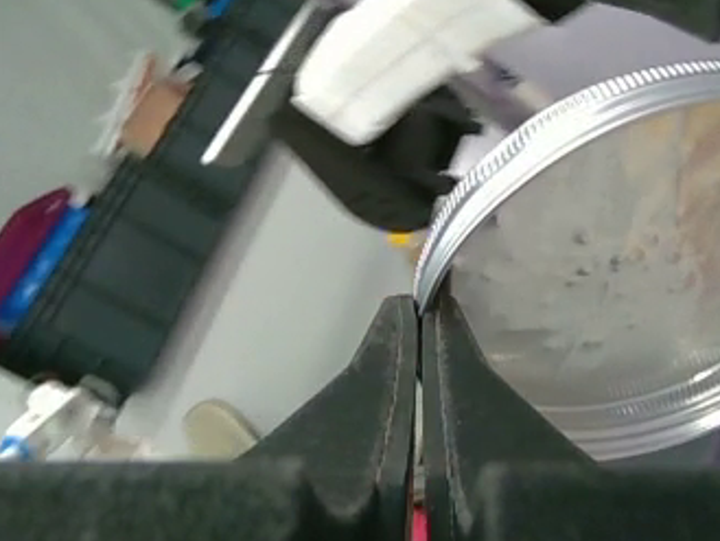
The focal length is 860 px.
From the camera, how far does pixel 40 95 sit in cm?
273.5

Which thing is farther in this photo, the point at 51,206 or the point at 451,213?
the point at 51,206

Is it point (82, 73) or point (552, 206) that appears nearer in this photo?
point (552, 206)

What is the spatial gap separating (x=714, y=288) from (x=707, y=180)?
0.088 feet

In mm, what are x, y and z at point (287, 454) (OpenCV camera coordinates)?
(-6, 16, 80)

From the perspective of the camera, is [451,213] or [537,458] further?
[451,213]

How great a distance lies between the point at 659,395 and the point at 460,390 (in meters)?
0.095

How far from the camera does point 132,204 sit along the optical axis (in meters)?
2.429

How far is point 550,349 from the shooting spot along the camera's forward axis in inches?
6.51

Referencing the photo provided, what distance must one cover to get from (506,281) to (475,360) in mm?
46

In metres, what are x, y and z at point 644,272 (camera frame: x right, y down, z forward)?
(0.053, 0.000, 0.158)

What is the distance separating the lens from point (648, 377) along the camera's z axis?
0.573 feet

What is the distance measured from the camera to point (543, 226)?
145 millimetres

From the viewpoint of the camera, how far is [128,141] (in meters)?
2.493

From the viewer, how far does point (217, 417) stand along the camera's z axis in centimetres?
213.0

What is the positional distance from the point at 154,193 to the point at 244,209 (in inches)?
11.21

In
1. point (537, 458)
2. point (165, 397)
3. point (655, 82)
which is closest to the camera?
point (537, 458)

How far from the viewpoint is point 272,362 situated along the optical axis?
2.512m

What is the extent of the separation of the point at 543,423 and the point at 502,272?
0.064 meters

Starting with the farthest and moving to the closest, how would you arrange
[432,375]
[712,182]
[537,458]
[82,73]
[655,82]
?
[82,73], [712,182], [655,82], [432,375], [537,458]

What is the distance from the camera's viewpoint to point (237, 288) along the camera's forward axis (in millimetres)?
2552

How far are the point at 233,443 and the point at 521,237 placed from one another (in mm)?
2022

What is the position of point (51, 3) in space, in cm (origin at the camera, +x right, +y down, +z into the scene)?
(-101.7, -88.4, 286.0)
